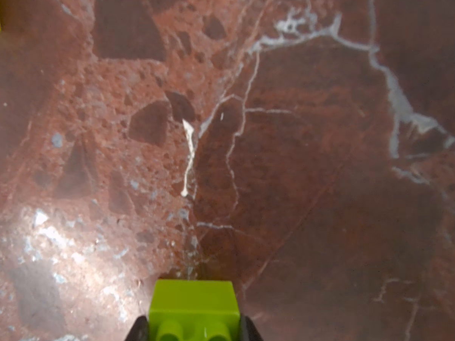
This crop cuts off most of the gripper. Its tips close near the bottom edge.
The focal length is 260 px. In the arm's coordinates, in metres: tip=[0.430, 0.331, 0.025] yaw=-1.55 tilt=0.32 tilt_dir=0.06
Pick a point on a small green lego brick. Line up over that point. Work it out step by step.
Small green lego brick: pixel (194, 306)
Going straight down, the gripper lands at: (192, 327)
Error right in the image ≈ 0.001 m
Error up in the image ≈ 0.012 m
Image right, in the arm's axes = (cos(yaw), sin(yaw)) = (cos(-1.55), sin(-1.55)) = (0.021, -1.000)
Image up, in the arm's axes = (-sin(yaw), cos(yaw)) = (1.000, 0.021)
Move = error right × image right + error up × image up = 0.001 × (0.021, -1.000) + 0.012 × (1.000, 0.021) = (0.012, -0.001) m
Goal = tip + move = (0.430, 0.331) + (0.012, -0.001) = (0.442, 0.330) m
Distance to move = √(0.012² + (-0.001)²) = 0.012 m
Lined up before moving (within 0.02 m)? 0.012 < 0.02, so yes
